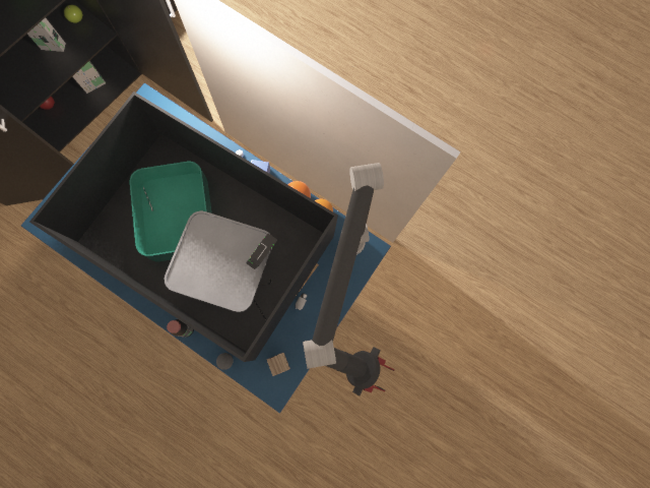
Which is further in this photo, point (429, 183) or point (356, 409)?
point (356, 409)

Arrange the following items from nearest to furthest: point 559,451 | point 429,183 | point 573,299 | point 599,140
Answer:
point 429,183, point 559,451, point 573,299, point 599,140

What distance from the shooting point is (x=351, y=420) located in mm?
1911

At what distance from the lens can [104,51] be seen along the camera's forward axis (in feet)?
7.33

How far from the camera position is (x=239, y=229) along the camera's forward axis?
1256mm

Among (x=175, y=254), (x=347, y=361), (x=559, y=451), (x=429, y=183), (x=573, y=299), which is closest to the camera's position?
(x=347, y=361)

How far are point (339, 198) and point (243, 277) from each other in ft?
2.85

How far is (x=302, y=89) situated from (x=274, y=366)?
2.516 ft

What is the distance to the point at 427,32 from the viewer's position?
2.32 meters

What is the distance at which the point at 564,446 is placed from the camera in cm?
191.3

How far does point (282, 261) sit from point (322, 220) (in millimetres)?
185

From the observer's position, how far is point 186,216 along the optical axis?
1344 millimetres

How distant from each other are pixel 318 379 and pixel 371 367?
3.207 feet

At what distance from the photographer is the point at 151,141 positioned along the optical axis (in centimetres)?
138.0

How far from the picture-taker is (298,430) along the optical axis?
189.7cm

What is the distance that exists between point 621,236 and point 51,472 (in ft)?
8.38

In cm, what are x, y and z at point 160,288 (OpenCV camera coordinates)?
(-44.8, 12.1, 130.1)

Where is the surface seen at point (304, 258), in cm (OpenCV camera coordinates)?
(-5.8, 4.1, 133.1)

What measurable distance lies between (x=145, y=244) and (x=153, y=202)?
0.12m

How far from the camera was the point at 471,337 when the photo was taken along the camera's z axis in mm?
1999

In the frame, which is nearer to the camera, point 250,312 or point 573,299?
point 250,312

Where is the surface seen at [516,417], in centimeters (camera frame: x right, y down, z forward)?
(77.7, 70.3, 193.3)

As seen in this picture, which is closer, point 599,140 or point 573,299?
point 573,299
